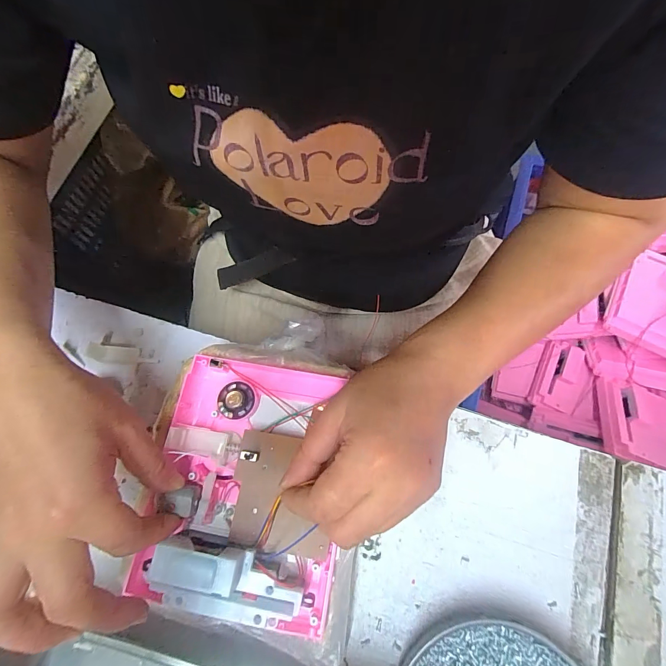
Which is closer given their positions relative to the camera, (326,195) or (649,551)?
(326,195)

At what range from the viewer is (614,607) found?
0.819ft

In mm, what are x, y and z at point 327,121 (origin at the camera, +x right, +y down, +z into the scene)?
(-3, -105, 177)

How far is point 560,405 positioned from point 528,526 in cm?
38.6

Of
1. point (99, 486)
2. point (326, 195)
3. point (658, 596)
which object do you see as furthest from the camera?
point (658, 596)

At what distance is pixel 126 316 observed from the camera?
33.7 cm

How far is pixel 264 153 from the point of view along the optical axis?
19.6 centimetres

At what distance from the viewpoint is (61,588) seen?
0.572 ft

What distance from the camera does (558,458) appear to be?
0.940 ft

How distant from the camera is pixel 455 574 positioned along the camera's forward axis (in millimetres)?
264

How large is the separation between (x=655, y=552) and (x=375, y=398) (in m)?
0.245

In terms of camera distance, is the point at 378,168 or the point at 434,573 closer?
the point at 378,168

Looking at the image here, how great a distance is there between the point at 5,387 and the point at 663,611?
433 mm

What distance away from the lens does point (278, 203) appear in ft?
0.790

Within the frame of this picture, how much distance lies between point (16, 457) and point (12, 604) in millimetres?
71

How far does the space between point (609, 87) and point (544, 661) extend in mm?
331

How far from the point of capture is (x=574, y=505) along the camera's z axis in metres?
0.277

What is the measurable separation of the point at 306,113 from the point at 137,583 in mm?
303

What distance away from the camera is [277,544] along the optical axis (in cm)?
24.0

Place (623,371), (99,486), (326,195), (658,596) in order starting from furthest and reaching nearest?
(623,371) > (658,596) > (326,195) > (99,486)

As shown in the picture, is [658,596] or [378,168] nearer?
[378,168]

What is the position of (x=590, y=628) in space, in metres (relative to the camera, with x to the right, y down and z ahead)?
(0.180, 0.207, 0.251)

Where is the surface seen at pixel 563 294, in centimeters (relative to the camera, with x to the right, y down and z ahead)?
(16.3, -2.7, 25.4)
